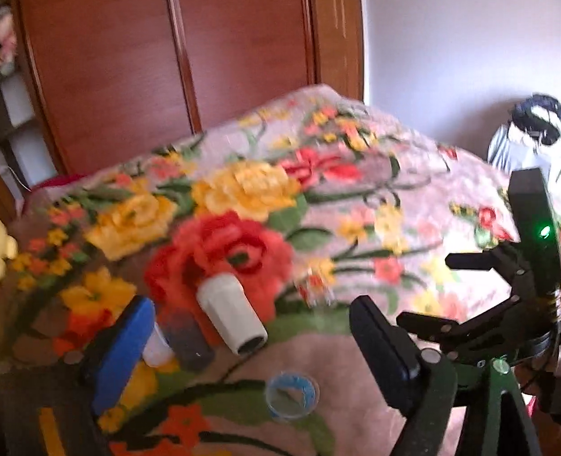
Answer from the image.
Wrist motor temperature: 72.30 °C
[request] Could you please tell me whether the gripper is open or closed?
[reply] It is open.
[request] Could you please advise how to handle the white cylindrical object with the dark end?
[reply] Grasp it gently around the middle of its white body and lift it slowly so it doesn't roll.
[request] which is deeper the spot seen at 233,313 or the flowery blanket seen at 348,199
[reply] flowery blanket
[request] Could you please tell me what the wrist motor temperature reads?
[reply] 72.30 °C
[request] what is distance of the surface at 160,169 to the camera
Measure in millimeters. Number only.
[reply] 984
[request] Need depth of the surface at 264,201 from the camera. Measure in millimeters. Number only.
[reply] 825
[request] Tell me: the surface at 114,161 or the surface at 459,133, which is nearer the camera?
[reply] surface at 114,161
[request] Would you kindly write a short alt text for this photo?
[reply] A robot gripper reaches over a floral bedspread with several small objects lying on it.
